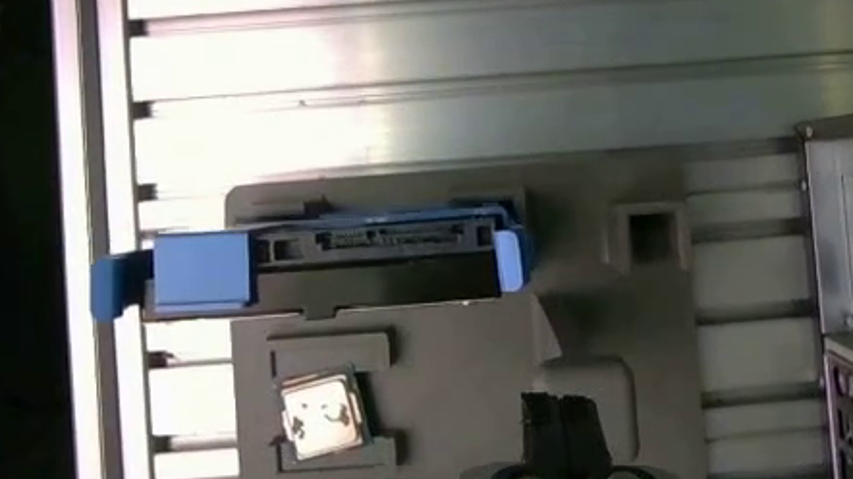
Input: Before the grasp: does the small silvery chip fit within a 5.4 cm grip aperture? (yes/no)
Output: yes
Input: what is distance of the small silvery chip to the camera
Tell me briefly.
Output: Around 34.1 cm.
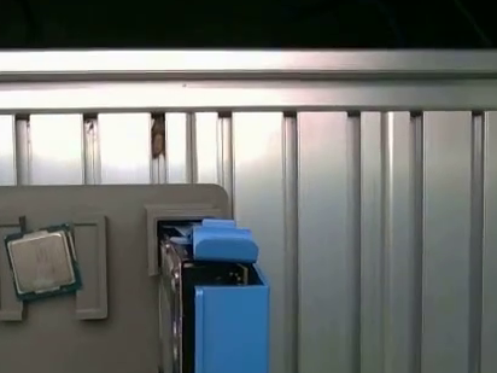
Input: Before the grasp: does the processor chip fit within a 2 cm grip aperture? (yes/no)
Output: no
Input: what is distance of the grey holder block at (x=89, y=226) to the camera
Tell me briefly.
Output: Around 26.8 cm.
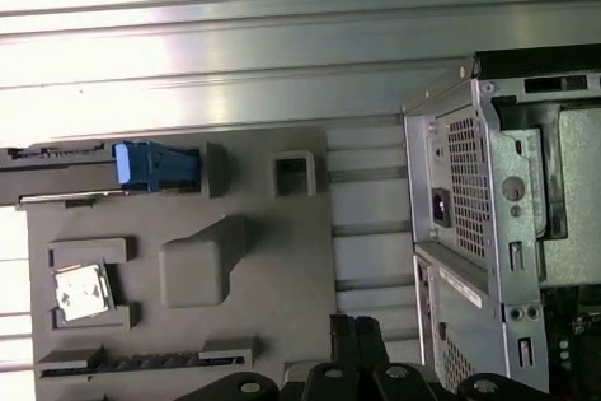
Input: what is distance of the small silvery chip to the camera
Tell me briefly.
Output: Around 34.4 cm.
